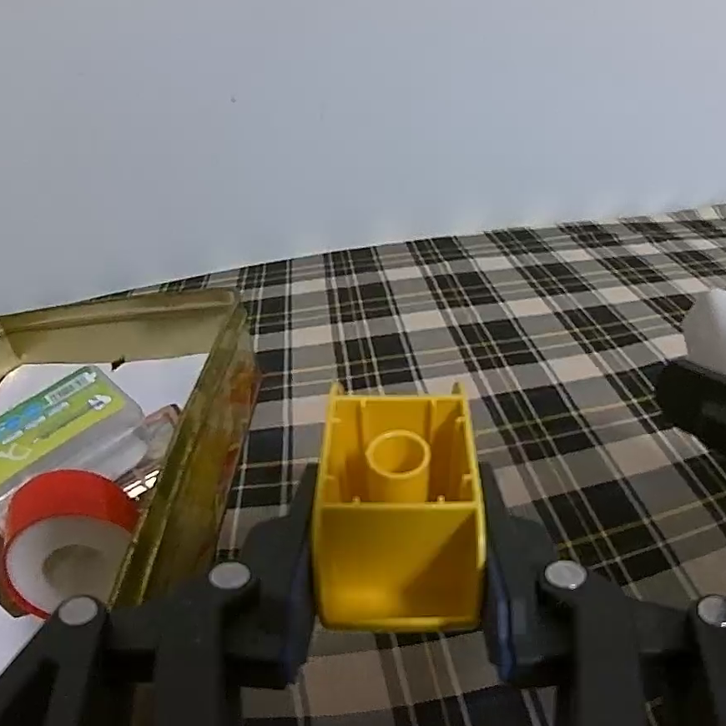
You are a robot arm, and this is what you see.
Which way the yellow toy block at (400, 513) moves to reach the green label, left or right in the image: left.
To bring the red tape roll to the horizontal middle of the image, push it to the right.
toward the yellow toy block at (400, 513), the camera-relative depth direction for the green label: closer
